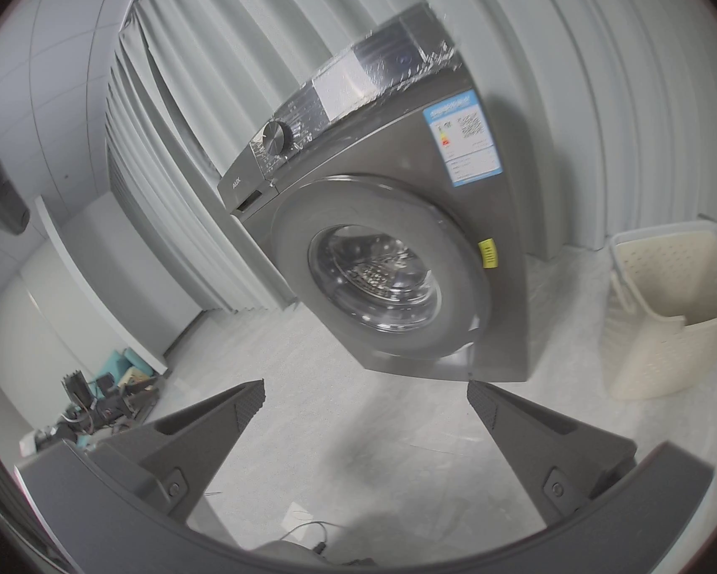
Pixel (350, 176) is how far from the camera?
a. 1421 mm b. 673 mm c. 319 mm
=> c. 319 mm
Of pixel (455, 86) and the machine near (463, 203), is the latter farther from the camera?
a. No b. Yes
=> b. Yes
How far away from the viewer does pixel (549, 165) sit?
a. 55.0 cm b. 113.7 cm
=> a. 55.0 cm
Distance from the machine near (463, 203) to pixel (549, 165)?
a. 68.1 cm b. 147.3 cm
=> a. 68.1 cm
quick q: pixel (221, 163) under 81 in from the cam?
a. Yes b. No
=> a. Yes
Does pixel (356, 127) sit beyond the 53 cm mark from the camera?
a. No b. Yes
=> a. No
